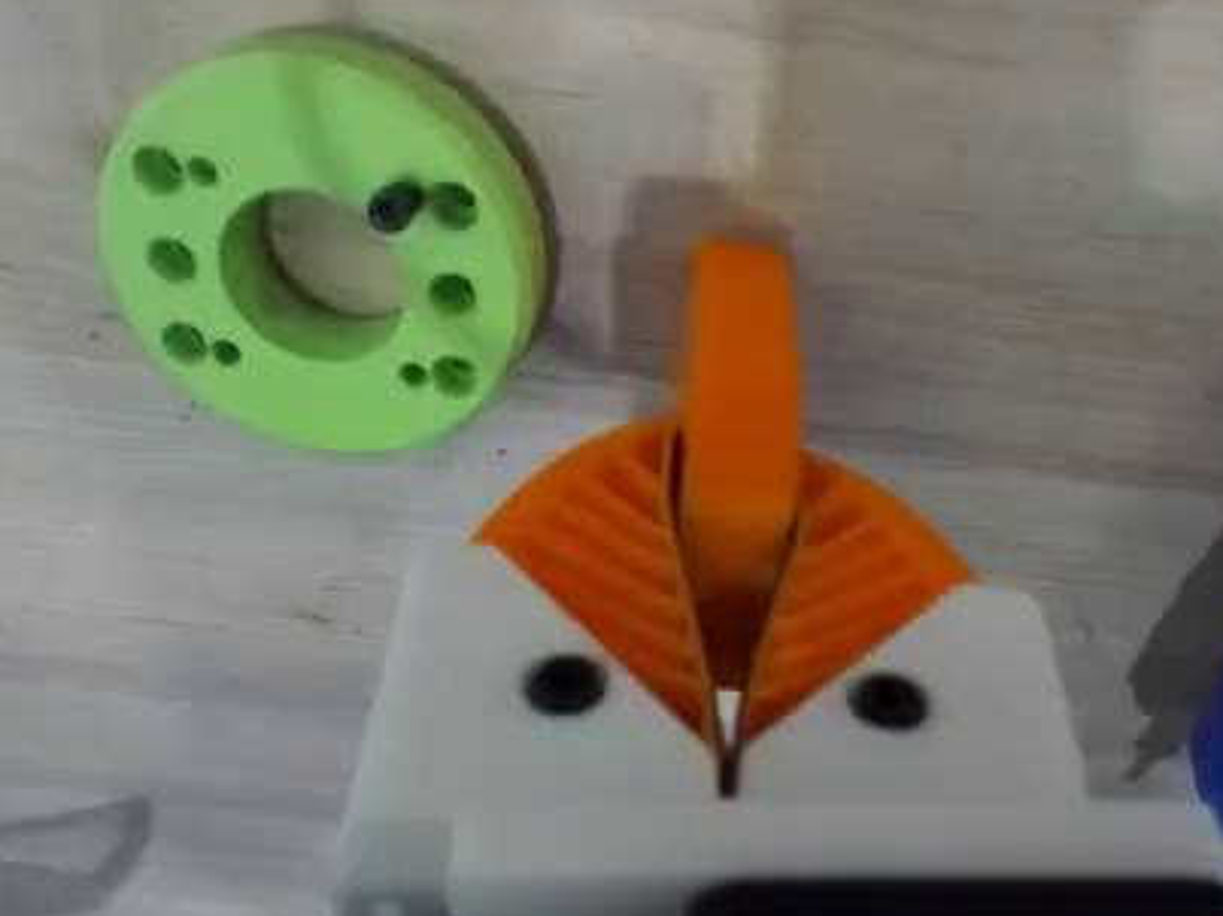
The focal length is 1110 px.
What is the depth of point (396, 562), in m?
0.286
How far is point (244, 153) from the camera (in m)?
0.210
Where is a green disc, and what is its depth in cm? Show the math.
Position in the image: (301, 113)
Endpoints: (118, 137), (525, 340)
Span in the image = √((525 - 118)² + (340 - 137)²) = 455 px
True span ≈ 8.6 cm
Distance = focal length · true span / span in the image = 1110 · 8.6 / 455 = 21.0 cm
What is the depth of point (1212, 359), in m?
0.241
